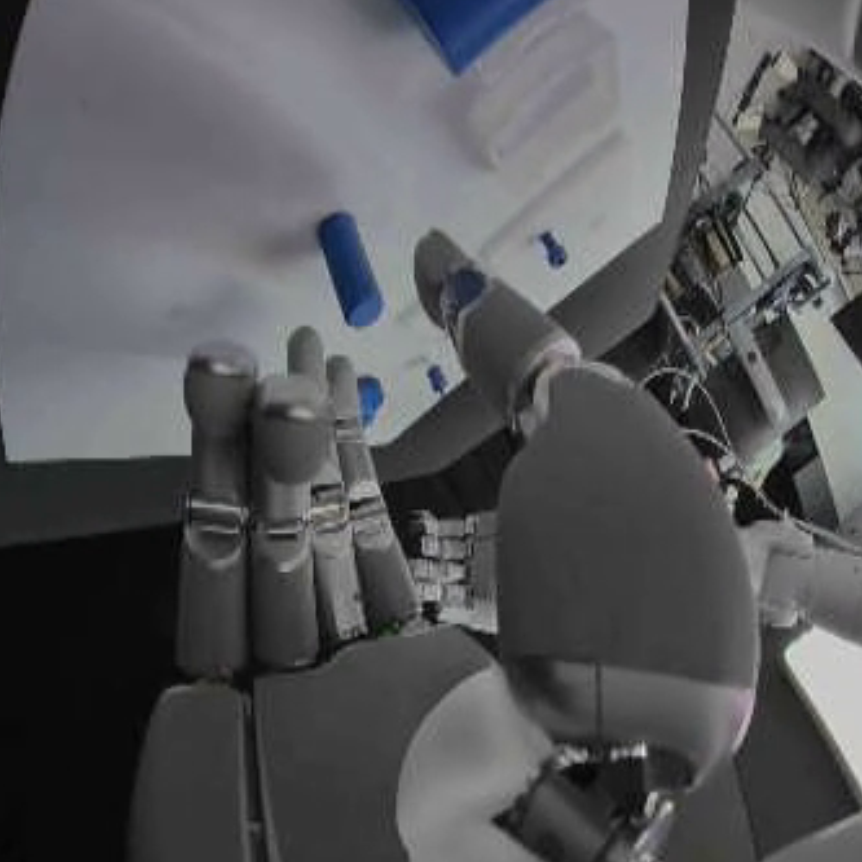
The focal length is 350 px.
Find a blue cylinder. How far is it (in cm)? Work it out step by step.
Pixel: (355, 286)
Edge pixels: (332, 215), (369, 325)
Span in pixels = √((369 - 332)² + (325 - 215)²) = 116 px
Physical span ≈ 4.4 cm
Distance = focal length × physical span / span in pixels = 350 × 4.4 / 116 = 13.3 cm
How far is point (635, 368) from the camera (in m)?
1.28
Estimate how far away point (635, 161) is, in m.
0.19
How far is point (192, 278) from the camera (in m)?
0.12
